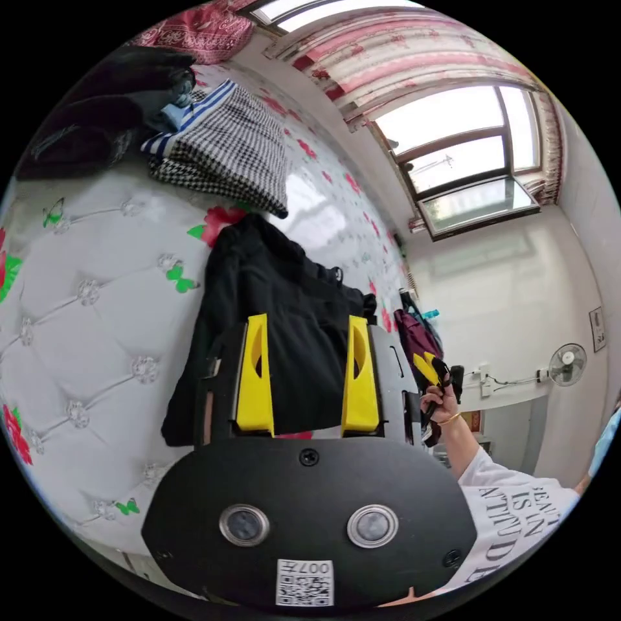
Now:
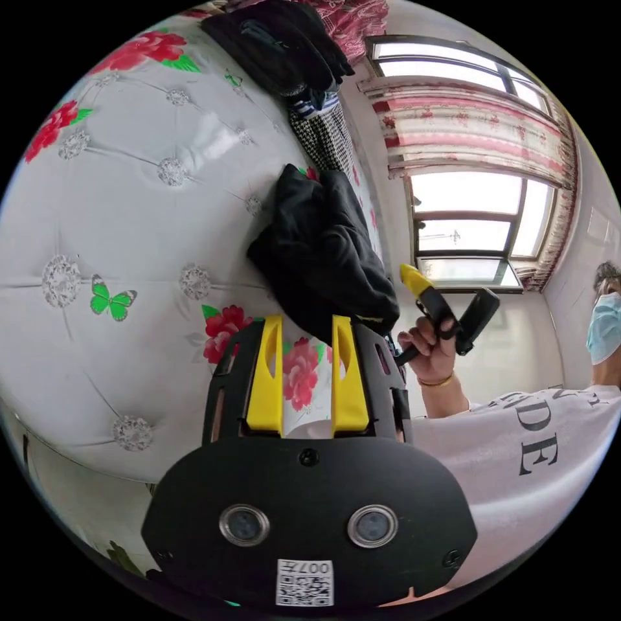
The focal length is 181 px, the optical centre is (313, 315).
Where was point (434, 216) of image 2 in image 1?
[419, 152]
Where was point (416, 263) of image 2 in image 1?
[419, 209]
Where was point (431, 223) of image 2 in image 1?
[419, 160]
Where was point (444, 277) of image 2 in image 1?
[455, 211]
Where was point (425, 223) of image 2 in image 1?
[411, 163]
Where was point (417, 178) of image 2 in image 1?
[382, 119]
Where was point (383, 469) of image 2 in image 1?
on the gripper
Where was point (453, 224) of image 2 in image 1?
[442, 152]
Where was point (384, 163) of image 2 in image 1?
[339, 118]
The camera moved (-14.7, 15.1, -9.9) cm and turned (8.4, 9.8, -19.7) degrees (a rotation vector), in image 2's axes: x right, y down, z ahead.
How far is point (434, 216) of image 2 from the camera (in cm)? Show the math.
Match in image 1: (419, 152)
Lens distortion: too large to triangulate
Depth ≈ 164.6 cm
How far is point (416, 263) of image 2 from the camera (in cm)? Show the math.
Match in image 1: (419, 209)
Lens distortion: too large to triangulate
Depth ≈ 212.0 cm
